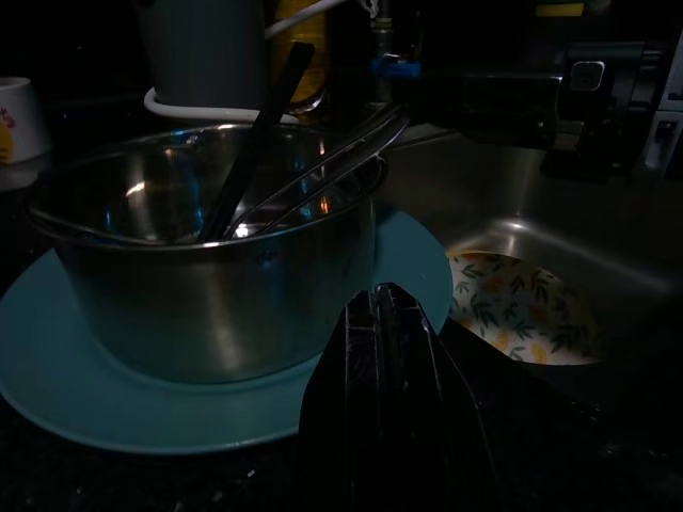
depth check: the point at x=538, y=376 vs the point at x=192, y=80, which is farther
point at x=192, y=80

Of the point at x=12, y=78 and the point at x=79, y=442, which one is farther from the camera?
point at x=12, y=78

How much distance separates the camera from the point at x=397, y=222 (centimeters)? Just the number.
26.6

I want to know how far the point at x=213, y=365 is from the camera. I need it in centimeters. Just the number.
17.2

